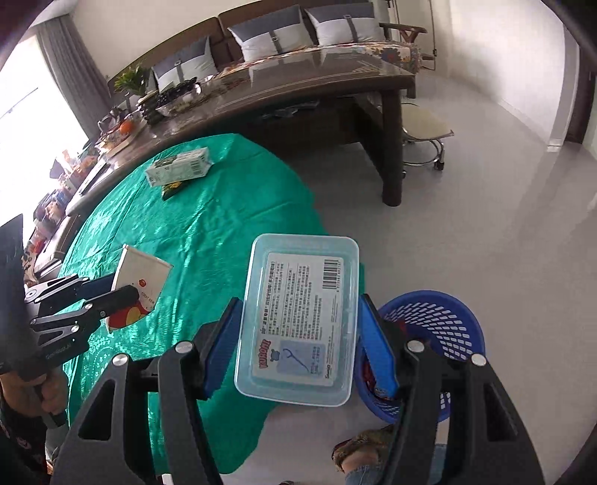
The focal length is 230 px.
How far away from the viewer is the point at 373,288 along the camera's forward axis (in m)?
0.659

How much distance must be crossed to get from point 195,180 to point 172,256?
0.162 metres

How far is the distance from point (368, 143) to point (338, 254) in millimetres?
846

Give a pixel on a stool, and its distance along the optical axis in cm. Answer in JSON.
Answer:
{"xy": [425, 134], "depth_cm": 68.5}

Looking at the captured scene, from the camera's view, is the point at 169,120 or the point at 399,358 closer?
the point at 399,358

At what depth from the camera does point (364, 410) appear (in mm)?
477

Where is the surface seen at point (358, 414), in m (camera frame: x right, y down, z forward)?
(0.161, 0.441, 0.475)

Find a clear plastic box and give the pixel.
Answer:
(299, 317)

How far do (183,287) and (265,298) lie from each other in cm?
17.7

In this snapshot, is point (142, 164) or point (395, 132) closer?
point (142, 164)

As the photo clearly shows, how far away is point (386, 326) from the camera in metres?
0.083

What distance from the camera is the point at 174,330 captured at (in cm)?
21.5

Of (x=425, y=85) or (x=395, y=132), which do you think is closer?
(x=395, y=132)

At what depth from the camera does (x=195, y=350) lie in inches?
2.77

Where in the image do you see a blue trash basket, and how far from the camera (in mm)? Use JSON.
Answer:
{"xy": [449, 324], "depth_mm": 395}

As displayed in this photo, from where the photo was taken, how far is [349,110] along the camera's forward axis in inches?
31.03

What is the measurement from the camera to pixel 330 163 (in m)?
1.009

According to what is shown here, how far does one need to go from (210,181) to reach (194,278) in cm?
18.2

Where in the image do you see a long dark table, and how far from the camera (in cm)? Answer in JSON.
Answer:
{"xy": [299, 93], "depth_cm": 45.7}

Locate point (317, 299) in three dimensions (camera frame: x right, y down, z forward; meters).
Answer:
(0.010, 0.025, 0.110)

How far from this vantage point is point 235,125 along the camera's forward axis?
50.1 cm
